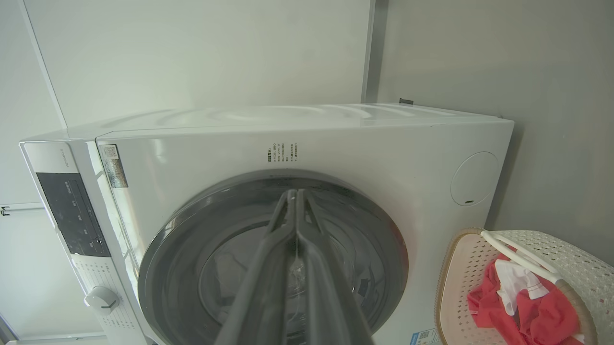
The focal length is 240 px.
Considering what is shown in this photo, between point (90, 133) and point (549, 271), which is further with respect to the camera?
point (90, 133)

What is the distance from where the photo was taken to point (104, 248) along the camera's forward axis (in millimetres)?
421

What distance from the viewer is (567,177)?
0.373 meters

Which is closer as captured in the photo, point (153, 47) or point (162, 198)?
point (162, 198)

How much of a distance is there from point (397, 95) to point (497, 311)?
0.753 meters

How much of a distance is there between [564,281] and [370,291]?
11.70 inches

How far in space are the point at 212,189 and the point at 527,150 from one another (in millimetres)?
574

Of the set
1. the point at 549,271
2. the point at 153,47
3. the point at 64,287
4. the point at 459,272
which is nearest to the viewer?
the point at 549,271

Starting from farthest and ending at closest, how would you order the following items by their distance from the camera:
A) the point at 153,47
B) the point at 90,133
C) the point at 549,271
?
1. the point at 153,47
2. the point at 90,133
3. the point at 549,271

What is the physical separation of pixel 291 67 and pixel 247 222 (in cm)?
71.2

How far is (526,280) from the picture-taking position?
14.07 inches

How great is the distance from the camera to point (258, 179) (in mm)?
352

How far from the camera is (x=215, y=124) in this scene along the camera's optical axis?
1.257ft

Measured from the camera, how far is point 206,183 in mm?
376

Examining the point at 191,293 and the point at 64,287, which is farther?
the point at 64,287

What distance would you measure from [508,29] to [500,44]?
0.093 ft

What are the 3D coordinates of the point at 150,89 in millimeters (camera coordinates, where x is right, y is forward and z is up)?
(-568, 838, 368)

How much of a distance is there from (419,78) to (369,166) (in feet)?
1.775

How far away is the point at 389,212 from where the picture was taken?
0.445 meters

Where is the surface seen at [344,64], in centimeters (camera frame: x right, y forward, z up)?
(14.2, 91.4, 49.3)

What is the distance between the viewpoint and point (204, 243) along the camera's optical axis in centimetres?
39.5

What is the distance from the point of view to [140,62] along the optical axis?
0.798 metres

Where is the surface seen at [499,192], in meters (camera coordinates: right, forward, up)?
(0.412, 0.500, -0.004)
